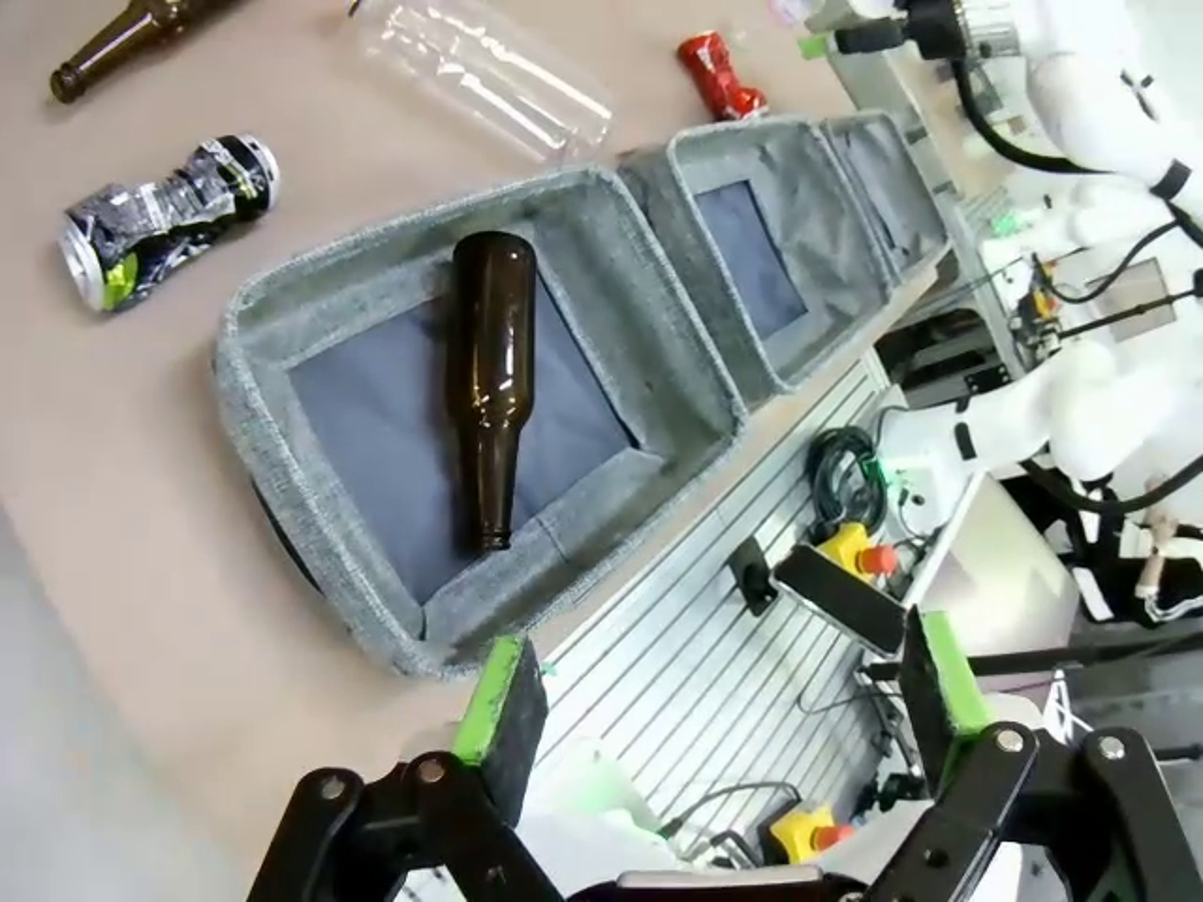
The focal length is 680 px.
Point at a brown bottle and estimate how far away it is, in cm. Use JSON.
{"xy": [491, 348], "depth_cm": 40.1}
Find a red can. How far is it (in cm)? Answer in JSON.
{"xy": [703, 55], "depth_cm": 66.2}
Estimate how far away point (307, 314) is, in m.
0.36
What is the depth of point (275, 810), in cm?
31.0
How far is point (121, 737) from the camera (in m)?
0.27
